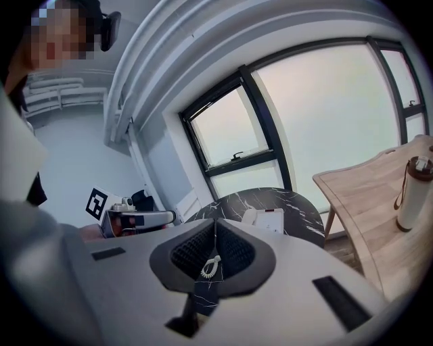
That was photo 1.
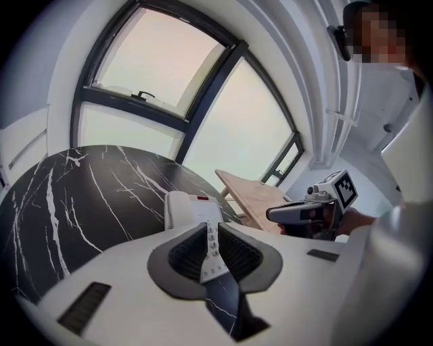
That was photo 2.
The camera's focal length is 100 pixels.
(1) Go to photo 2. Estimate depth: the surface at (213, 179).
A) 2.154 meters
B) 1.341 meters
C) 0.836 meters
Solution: B
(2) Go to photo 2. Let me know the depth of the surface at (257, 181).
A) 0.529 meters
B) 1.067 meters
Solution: B
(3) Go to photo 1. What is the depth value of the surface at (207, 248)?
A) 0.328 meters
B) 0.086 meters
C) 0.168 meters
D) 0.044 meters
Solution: B
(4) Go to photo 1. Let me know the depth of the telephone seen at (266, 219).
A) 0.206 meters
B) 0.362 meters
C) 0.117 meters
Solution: B
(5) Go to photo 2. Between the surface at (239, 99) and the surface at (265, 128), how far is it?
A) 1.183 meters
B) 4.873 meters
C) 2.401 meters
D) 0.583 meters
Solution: D
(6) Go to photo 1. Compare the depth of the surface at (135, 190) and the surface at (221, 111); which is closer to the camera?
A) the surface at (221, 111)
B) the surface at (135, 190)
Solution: A
